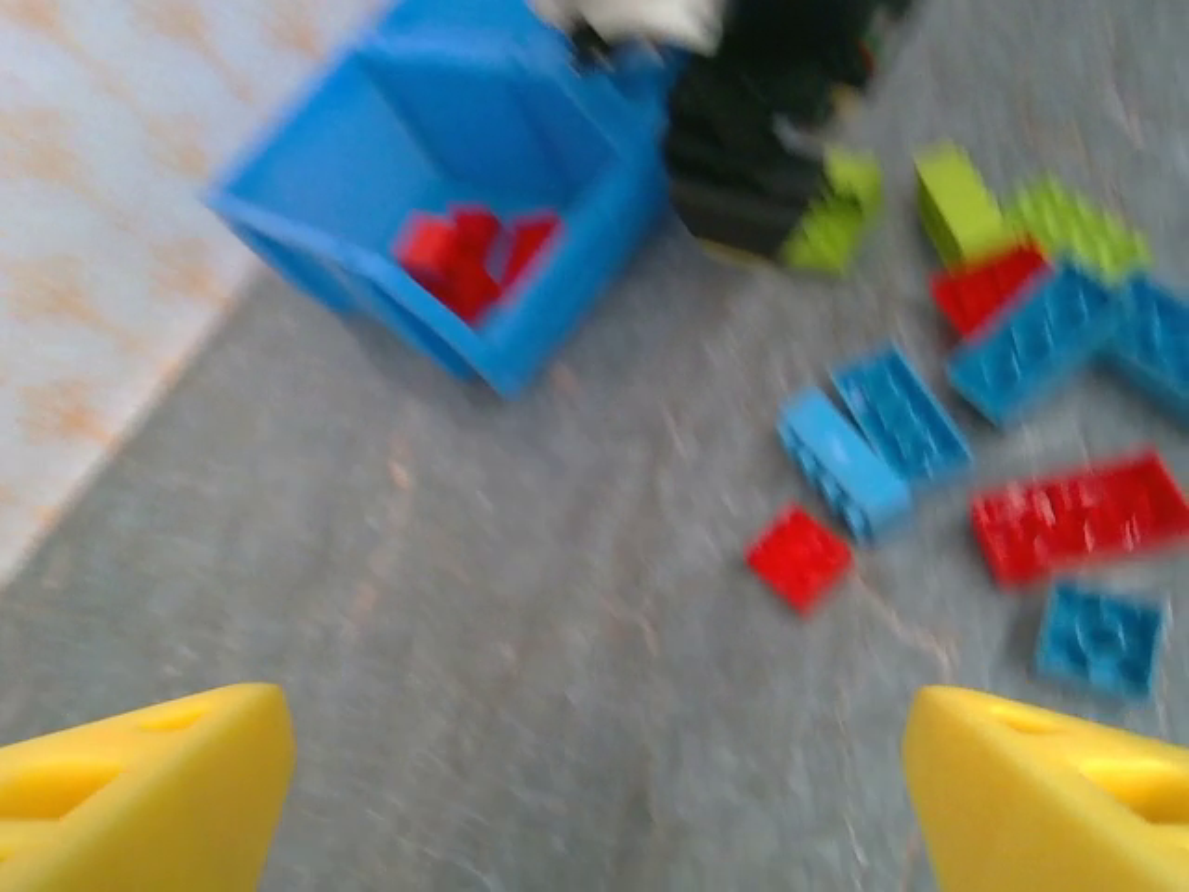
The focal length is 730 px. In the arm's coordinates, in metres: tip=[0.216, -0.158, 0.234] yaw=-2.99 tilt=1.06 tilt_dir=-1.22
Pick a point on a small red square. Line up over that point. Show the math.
Small red square: at (799, 556)
Spot straight below the gripper: (811, 846)
Offset right in the picture ≈ 0.015 m
Offset up in the picture ≈ 0.103 m
Picture right, in the arm's axes = (cos(yaw), sin(yaw)) = (cos(-2.99), sin(-2.99)) = (-0.989, -0.151)
Picture up, in the arm's axes = (-sin(yaw), cos(yaw)) = (0.151, -0.989)
Move = offset right · picture right + offset up · picture up = 0.015 · (-0.989, -0.151) + 0.103 · (0.151, -0.989) = (0.001, -0.104) m
Target = tip + move = (0.216, -0.158) + (0.001, -0.104) = (0.217, -0.262) m
Distance to move = √(0.001² + (-0.104)²) = 0.104 m
Lined up already (within 0.02 m)? 0.104 ≥ 0.02, so no
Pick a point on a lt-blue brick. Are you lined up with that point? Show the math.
Lt-blue brick: at (861, 487)
Spot straight below the gripper: (811, 846)
Offset right in the picture ≈ 0.043 m
Offset up in the picture ≈ 0.122 m
Picture right, in the arm's axes = (cos(yaw), sin(yaw)) = (cos(-2.99), sin(-2.99)) = (-0.989, -0.151)
Picture up, in the arm's axes = (-sin(yaw), cos(yaw)) = (0.151, -0.989)
Move = offset right · picture right + offset up · picture up = 0.043 · (-0.989, -0.151) + 0.122 · (0.151, -0.989) = (-0.024, -0.127) m
Target = tip + move = (0.216, -0.158) + (-0.024, -0.127) = (0.192, -0.285) m
Distance to move = √((-0.024)² + (-0.127)²) = 0.129 m
Lined up (within 0.02 m)? 0.129 ≥ 0.02, so no
